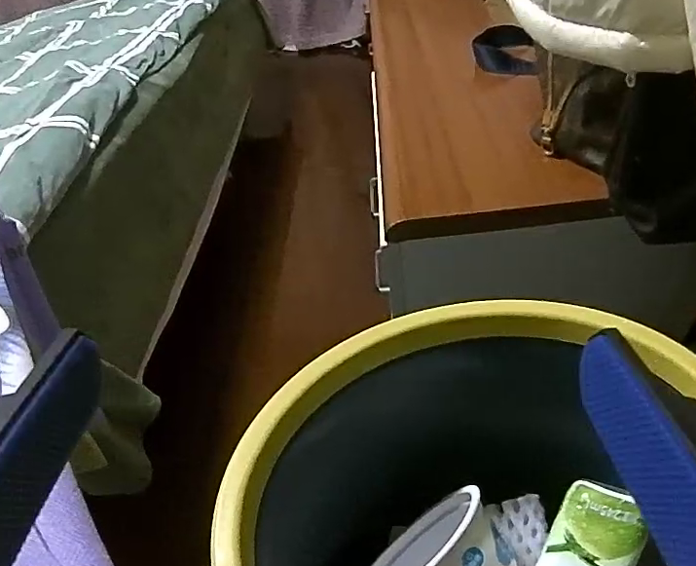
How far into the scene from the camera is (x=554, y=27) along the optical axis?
0.32 meters

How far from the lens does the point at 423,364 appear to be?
0.30m

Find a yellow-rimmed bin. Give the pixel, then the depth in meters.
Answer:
(248, 471), 0.243 meters

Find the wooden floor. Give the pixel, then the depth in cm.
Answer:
(307, 217), 171.7 cm

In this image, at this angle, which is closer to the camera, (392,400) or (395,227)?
(392,400)

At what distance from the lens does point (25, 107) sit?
96.9 centimetres

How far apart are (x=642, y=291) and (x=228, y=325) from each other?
3.227 feet

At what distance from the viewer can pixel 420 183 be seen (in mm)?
641

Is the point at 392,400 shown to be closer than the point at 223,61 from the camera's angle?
Yes

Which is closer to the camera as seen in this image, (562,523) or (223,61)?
(562,523)

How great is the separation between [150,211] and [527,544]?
2.969 feet

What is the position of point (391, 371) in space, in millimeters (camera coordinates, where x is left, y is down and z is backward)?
(-22, 45, -301)

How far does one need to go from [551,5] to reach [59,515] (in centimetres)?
35.4

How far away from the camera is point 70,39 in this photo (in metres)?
1.40

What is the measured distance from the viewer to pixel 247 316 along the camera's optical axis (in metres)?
1.41

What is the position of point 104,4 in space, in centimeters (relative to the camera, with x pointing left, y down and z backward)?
(82.6, -90.5, -173.0)

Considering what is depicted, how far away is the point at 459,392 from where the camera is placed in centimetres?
31.4

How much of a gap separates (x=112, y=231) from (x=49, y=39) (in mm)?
941

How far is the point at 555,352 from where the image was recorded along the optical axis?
296mm
